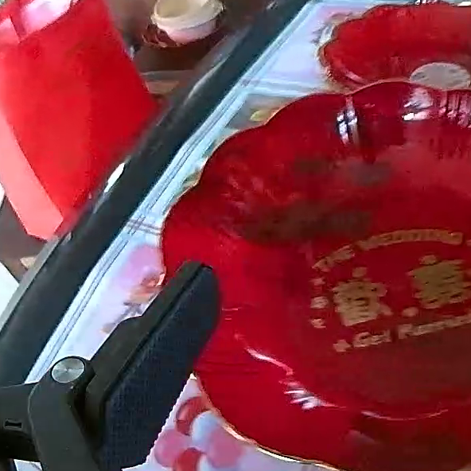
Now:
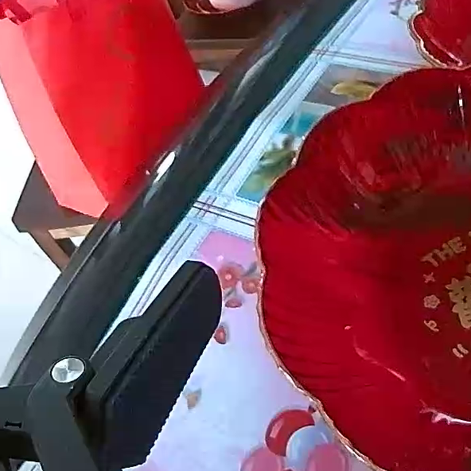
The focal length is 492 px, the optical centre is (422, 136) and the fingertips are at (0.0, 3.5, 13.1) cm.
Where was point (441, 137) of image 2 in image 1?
[334, 155]
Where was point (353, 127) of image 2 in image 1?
[251, 149]
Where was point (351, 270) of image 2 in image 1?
[247, 276]
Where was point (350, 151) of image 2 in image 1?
[248, 170]
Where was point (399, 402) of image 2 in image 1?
[286, 392]
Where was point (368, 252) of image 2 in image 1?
[263, 260]
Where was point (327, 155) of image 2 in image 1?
[227, 175]
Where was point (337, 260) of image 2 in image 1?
[235, 267]
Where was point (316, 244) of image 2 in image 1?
[216, 254]
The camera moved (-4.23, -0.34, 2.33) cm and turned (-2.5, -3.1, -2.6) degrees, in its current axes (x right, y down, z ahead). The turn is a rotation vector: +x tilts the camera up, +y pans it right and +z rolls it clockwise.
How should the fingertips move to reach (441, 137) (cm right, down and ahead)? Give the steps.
In image 1: (334, 155)
Lens distortion: small
With the camera's turn undone = (334, 155) rotated by (2.5, 3.1, 2.6) degrees = (361, 130)
Disparity in x = 361 - 441 = -80 px
Pixels from centre = 361 - 422 = -61 px
Depth = (focal length × move right - pixels from centre × move ahead) / disparity = (492 × (-4.23) - (-61) × 2.33) / (-80) = (-2081.16 - (-142.13)) / (-80) = -1939.03 / (-80) = 24.2 cm
Right of the camera = (x - centre x) × depth / focal length = (441 - 422) × 24.2 / 492 = 0.9 cm
Down from the camera = (y - centre y) × depth / focal length = (137 - 136) × 24.2 / 492 = 0.0 cm
From the fingertips = (right, down, depth) - fingertips = (0.9, 0.0, 24.2) - (0.0, 3.5, 13.1) = (0.9, -3.5, 11.1) cm
If I closed now, would that point be between the fingertips? no
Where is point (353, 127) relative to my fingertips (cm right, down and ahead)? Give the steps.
In image 1: (251, 149)
Lens distortion: too large to triangulate
Depth ≈ 21.3 cm
Right of the camera = (x - centre x) × depth / focal length = (353 - 422) × 21.3 / 492 = -3.0 cm
Down from the camera = (y - centre y) × depth / focal length = (127 - 136) × 21.3 / 492 = -0.4 cm
From the fingertips = (right, down, depth) - fingertips = (-3.0, -0.4, 21.3) - (0.0, 3.5, 13.1) = (-3.0, -3.9, 8.2) cm
If I closed now, would that point be between the fingertips? no
